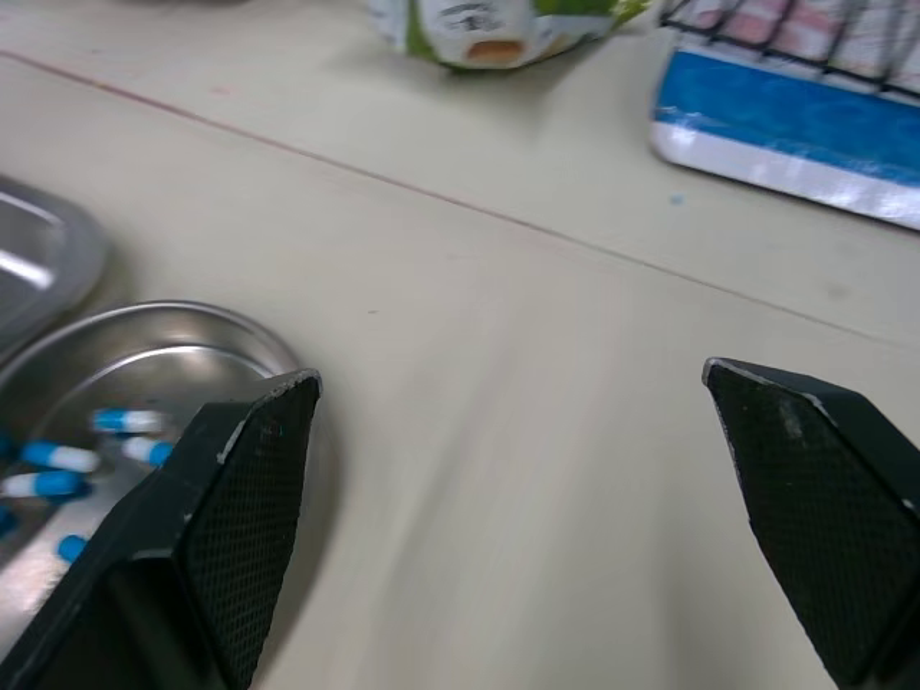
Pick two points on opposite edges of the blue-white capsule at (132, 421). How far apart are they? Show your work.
Real size ≈ 2.2 cm
Endpoints: (92, 421), (164, 421)
Apparent size = 164 - 92 = 72 px
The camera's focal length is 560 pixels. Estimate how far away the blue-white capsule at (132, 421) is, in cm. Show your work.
Depth = focal length * real size / apparent size = 560 * 2.2 / 72 = 17.1 cm
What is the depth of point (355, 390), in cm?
19.9
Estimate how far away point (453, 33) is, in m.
0.299
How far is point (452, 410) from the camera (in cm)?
19.7
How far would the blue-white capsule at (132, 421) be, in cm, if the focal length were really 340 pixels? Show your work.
Depth = focal length * real size / apparent size = 340 * 2.2 / 72 = 10.4 cm
